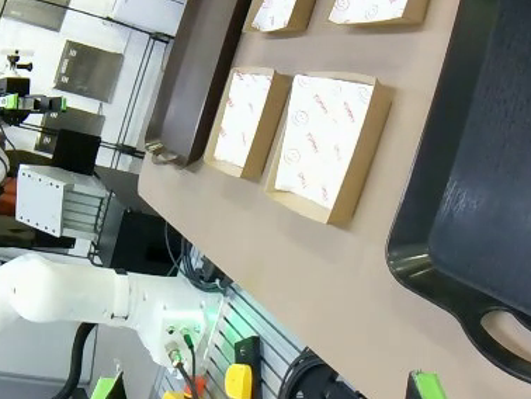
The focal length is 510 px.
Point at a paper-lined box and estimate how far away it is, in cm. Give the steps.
Pixel: (336, 113)
Opposite edges: (308, 217), (346, 73)
Apparent span = sqrt((346 - 308)^2 + (217 - 73)^2) = 149 px
Physical span ≈ 15.6 cm
Distance = focal length * physical span / apparent span = 510 * 15.6 / 149 = 53.4 cm
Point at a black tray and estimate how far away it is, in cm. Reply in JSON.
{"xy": [200, 61], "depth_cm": 90.4}
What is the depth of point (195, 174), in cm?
82.9
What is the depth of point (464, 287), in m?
0.349
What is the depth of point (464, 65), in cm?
36.5
